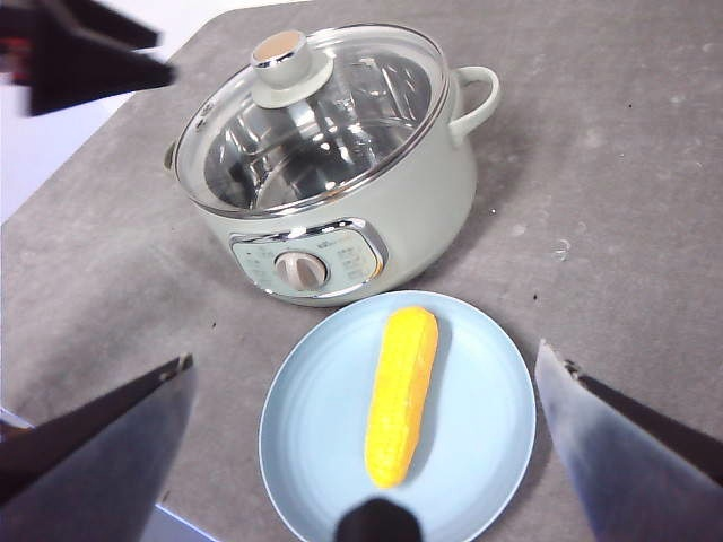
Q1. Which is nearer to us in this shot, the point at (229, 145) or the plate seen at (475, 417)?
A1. plate seen at (475, 417)

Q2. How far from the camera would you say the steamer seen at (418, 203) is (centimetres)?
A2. 38.1

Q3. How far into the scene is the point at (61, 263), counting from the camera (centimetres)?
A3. 64.6

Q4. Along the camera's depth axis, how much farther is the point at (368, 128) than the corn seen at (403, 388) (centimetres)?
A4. 17.5

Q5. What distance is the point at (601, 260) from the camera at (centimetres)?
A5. 40.4

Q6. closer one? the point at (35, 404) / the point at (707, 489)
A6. point at (707, 489)

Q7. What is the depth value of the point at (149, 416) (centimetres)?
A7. 10.5

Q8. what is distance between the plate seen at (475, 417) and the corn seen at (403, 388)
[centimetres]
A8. 5.4

